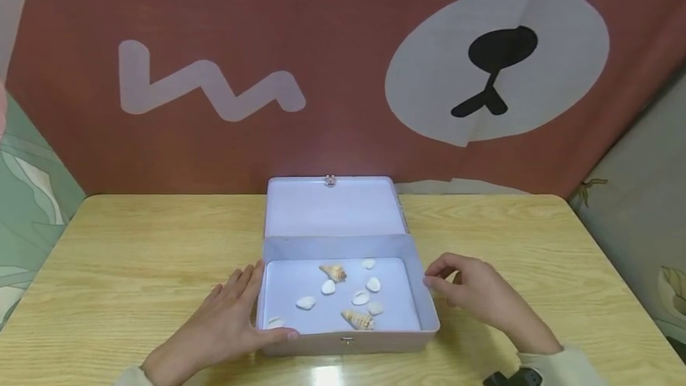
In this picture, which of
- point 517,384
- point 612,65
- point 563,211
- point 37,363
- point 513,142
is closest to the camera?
point 517,384

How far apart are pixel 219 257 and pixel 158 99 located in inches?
12.10

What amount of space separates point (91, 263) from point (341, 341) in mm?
456

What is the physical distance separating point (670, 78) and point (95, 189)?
103.1cm

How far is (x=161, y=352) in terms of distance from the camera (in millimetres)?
386

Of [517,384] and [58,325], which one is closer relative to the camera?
[517,384]

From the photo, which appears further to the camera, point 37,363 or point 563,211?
point 563,211

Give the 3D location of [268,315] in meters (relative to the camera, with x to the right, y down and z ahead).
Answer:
(-0.116, 0.209, 0.553)

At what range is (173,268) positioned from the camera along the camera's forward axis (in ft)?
1.986

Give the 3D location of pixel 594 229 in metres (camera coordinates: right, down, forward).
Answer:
(0.491, 0.079, 0.744)

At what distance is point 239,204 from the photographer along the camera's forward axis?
0.710m

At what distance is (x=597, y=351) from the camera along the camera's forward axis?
56.7 cm

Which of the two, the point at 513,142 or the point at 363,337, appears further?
the point at 513,142

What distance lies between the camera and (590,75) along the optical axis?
584 millimetres

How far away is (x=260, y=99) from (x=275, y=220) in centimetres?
22.5

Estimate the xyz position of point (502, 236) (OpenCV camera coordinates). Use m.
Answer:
(0.306, 0.094, 0.720)

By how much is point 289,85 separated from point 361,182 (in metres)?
0.266

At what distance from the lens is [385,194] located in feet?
2.327

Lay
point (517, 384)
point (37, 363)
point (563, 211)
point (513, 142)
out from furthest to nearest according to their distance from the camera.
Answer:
point (563, 211) → point (513, 142) → point (37, 363) → point (517, 384)

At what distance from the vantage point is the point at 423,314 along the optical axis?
0.575 meters

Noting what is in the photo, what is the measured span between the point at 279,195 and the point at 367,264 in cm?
21.3

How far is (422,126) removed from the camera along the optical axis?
0.641 meters

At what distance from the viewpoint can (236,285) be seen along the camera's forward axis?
0.509 meters
